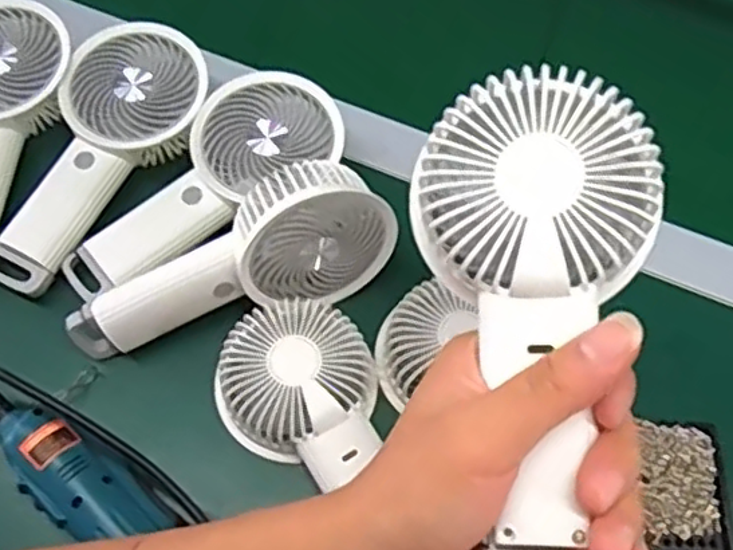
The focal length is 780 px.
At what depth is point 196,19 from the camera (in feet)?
5.509

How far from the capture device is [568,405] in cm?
24.3

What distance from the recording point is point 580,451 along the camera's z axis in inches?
10.12

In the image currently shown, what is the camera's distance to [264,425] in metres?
0.414

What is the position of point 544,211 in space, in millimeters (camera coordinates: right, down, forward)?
(58, -21, 258)

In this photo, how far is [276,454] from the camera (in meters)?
0.416

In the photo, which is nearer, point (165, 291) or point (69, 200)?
point (165, 291)

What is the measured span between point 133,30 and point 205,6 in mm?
1272

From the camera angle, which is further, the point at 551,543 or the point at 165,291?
the point at 165,291

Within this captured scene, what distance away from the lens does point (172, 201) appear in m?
0.463

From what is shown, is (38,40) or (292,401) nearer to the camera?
(292,401)

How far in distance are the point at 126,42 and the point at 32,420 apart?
0.248 metres

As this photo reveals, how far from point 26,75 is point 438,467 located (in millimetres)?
390

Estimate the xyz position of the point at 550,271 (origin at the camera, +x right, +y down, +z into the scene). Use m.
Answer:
(0.061, -0.001, 0.260)

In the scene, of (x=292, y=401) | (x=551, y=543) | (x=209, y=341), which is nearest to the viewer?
(x=551, y=543)

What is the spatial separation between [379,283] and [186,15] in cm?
138.8

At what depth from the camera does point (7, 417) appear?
39.6cm

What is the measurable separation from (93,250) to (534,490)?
0.304 metres

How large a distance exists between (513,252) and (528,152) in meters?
0.033

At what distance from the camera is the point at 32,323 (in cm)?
45.5

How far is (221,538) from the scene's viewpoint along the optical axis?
28.4 cm

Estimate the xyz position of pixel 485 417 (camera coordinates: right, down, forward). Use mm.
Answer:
(38, 46, 249)

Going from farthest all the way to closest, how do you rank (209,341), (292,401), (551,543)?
(209,341) → (292,401) → (551,543)
